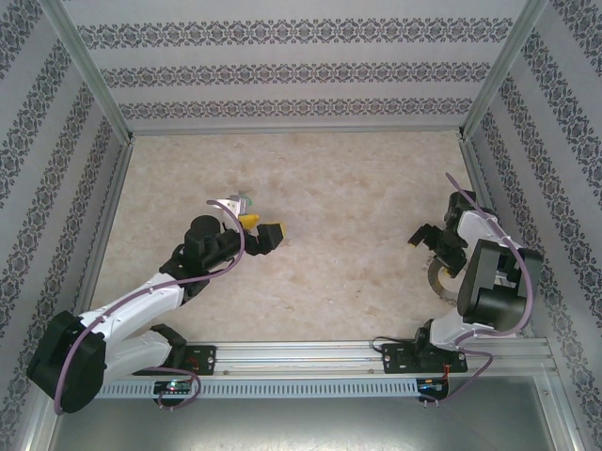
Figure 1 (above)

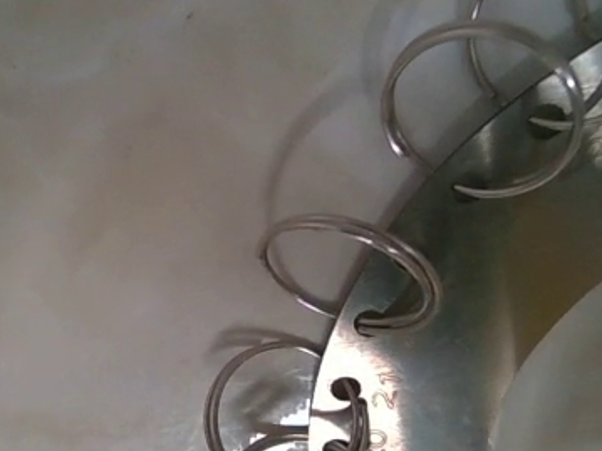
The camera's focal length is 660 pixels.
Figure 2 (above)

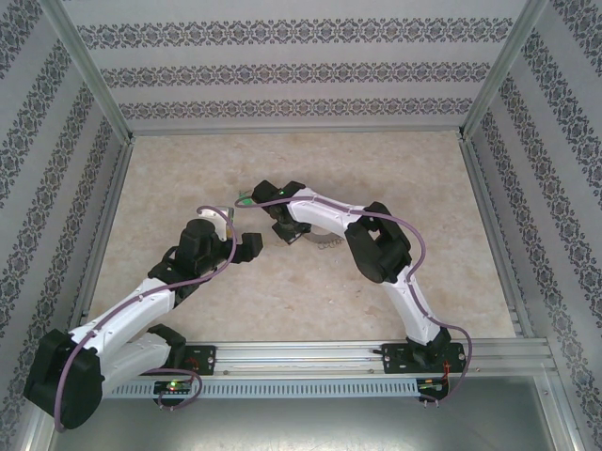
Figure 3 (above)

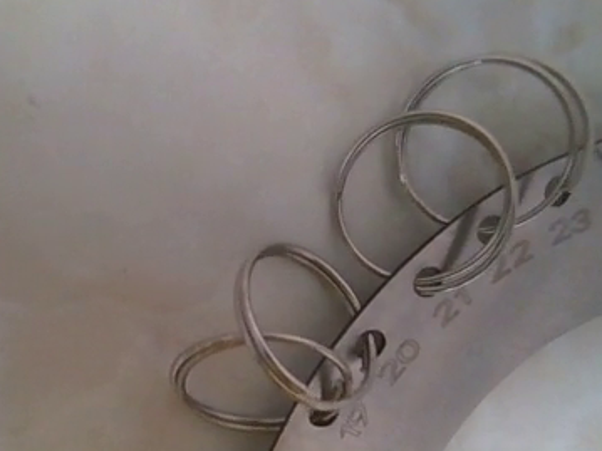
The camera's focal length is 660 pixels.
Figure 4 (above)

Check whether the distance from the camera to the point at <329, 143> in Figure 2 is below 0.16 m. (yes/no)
yes
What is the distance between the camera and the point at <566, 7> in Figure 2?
It's about 0.084 m away.
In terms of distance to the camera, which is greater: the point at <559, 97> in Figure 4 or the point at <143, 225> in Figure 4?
The point at <559, 97> in Figure 4 is the more distant one.
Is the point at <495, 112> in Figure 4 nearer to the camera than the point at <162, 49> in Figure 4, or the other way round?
The point at <162, 49> in Figure 4 is in front.
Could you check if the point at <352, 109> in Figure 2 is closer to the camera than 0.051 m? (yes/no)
no
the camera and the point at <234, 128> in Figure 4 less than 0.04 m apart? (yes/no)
no
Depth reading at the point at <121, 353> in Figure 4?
It's roughly 0.085 m from the lens.
